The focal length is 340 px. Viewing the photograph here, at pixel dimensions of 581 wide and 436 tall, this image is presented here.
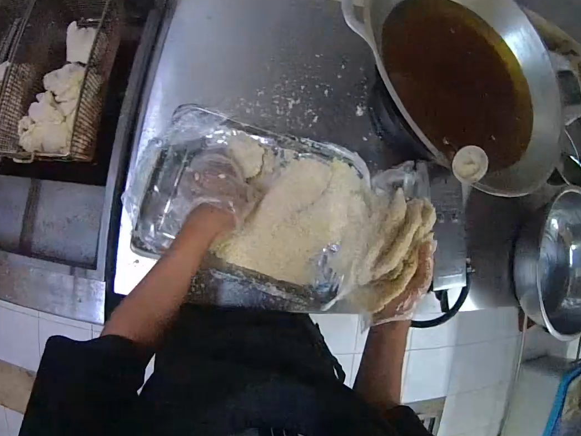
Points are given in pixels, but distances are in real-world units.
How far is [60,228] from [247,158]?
40.2cm

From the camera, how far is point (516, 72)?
523 mm

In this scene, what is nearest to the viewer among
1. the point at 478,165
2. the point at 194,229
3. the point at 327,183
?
the point at 478,165

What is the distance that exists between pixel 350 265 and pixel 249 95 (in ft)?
1.25

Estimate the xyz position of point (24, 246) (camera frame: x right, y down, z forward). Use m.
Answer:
(-0.530, 0.066, 0.535)

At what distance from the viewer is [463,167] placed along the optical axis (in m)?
0.40

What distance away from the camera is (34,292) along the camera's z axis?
1.596 feet

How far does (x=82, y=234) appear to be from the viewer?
0.58 m

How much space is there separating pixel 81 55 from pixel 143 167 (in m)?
0.26

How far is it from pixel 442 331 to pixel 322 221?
4.081 feet

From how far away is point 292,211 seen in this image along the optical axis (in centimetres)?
59.6

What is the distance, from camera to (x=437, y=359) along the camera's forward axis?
4.872ft

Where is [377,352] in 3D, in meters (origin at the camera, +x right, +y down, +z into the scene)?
(0.130, 0.200, 0.471)

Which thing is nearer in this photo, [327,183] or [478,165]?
[478,165]

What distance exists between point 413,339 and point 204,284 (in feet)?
4.08

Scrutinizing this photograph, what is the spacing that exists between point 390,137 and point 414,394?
4.494 ft

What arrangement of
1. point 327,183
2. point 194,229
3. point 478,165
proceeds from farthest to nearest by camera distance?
point 327,183 > point 194,229 > point 478,165

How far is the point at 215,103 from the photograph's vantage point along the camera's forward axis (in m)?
0.62

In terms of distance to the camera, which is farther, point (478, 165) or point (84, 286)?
point (84, 286)

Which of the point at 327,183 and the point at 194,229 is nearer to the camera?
the point at 194,229

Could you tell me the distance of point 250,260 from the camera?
57.1cm

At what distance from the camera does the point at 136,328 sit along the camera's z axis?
0.38 m

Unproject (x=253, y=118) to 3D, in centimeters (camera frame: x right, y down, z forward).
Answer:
(-6.9, -18.5, 61.7)
